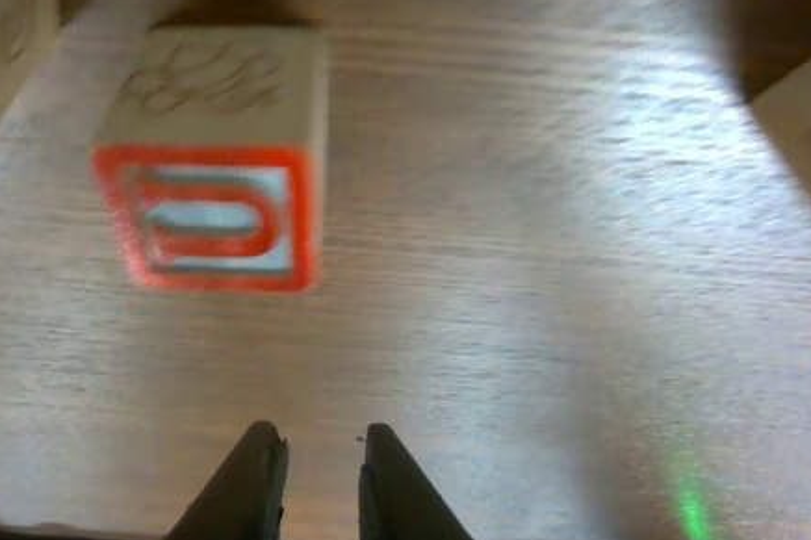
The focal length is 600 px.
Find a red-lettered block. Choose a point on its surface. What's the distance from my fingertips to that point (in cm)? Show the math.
Where the fingertips would meet: pixel (316, 453), depth ≈ 9.5 cm
Red-lettered block: pixel (208, 156), depth ≈ 7.9 cm
Ahead = object depth − fingertip depth = 7.9 − 9.5 = -1.6 cm
Right of the fingertips ≈ -1.4 cm
Down from the fingertips ≈ -4.5 cm
Total distance = √(ahead² + right² + down²) = √((-1.6)² + (-1.4)² + (-4.5)²) = 5.0 cm
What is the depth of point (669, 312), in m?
0.146
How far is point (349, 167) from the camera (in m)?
0.118
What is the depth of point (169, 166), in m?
0.081
